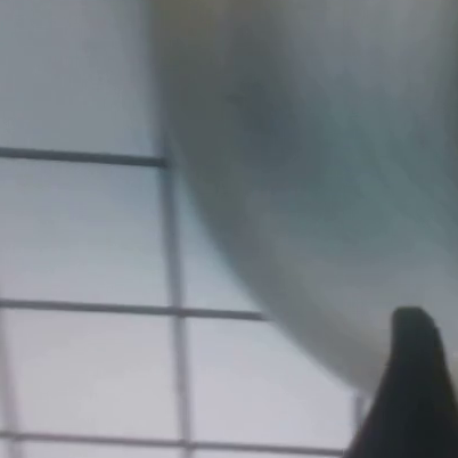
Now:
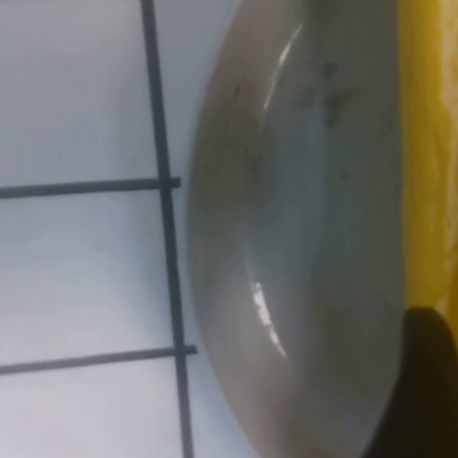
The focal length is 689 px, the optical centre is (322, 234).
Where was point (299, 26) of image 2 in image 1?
out of view
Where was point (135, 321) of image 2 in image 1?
[151, 124]
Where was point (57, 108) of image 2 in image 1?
out of view
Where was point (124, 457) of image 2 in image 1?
[128, 253]
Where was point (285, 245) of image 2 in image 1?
[294, 65]
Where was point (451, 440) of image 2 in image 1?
on the gripper
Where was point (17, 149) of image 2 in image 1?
out of view
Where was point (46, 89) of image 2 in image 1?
out of view
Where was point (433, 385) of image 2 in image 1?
on the gripper
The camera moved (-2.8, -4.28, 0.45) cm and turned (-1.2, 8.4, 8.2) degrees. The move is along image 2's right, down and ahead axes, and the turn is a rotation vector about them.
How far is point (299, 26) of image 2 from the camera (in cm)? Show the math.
Match in image 1: out of view, so can't triangulate
Depth ≈ 14.5 cm
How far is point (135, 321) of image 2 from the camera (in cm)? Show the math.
Match in image 1: (151, 124)
Lens distortion: small
Corrected for the turn = (151, 124) rotated by (1.2, -8.4, -8.2) degrees = (22, 138)
Disparity in y = 138 − 321 = -183 px
Pixels from centre = 138 − 234 = -96 px
Depth = (focal length × move down − pixels from centre × move ahead) ÷ disparity = (689 × (-4.28) − (-96) × 0.45) ÷ (-183) = (-2948.92 − (-43.2)) ÷ (-183) = -2905.72 ÷ (-183) = 15.9 cm
